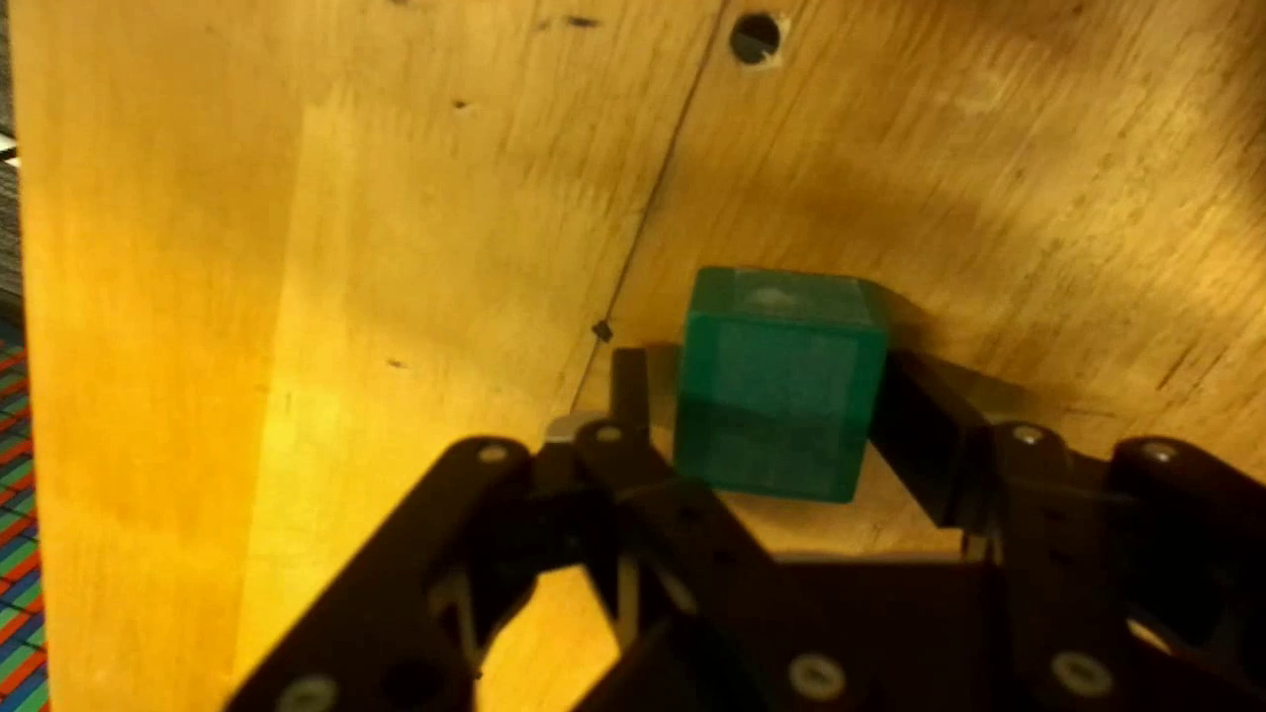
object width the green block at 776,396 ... 3.8 cm
